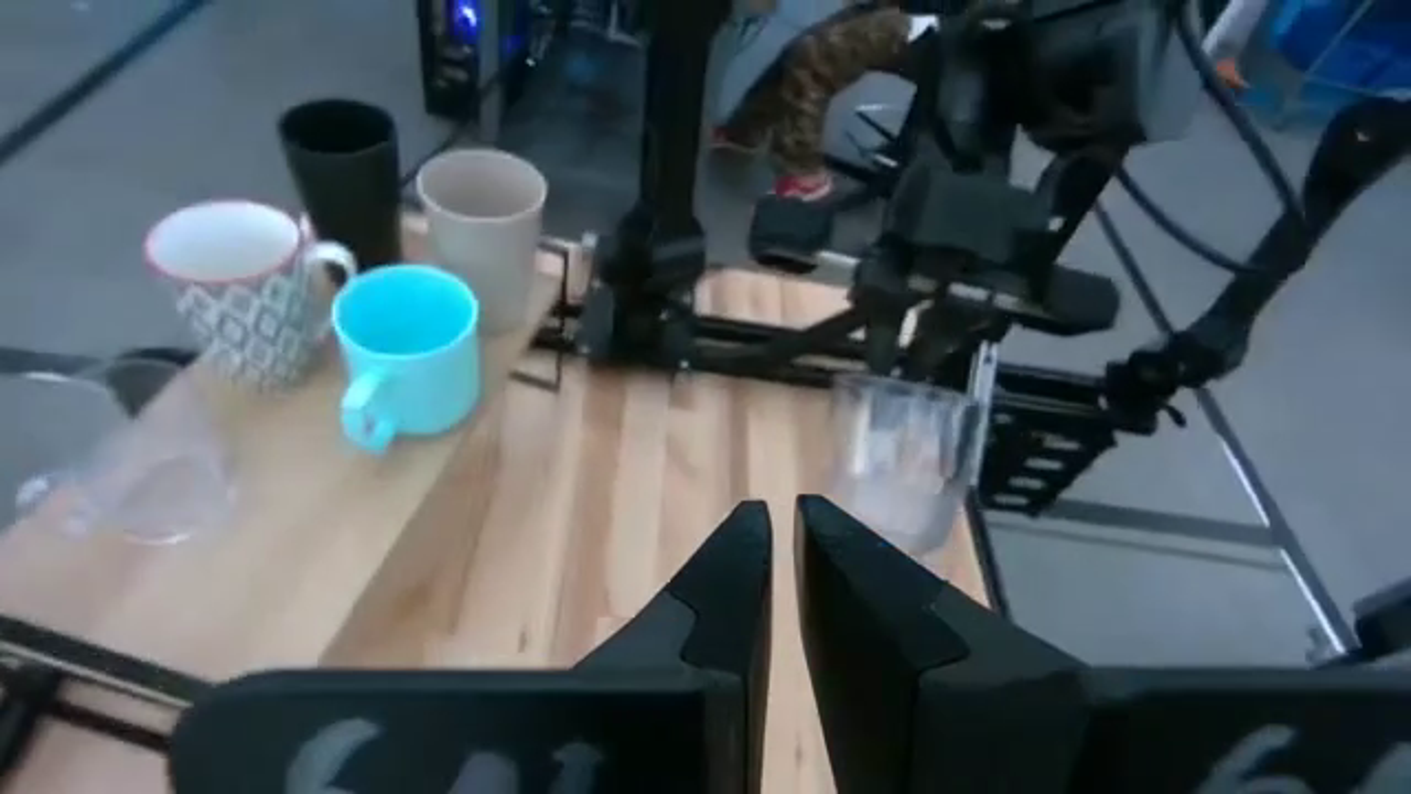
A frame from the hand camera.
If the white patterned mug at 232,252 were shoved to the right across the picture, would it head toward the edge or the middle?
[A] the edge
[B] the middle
[B]
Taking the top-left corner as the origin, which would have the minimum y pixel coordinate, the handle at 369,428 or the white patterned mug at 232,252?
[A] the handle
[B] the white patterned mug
[B]
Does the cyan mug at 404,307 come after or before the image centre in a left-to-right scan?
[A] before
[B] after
[A]
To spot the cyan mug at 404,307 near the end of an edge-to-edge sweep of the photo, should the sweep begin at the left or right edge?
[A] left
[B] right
[B]
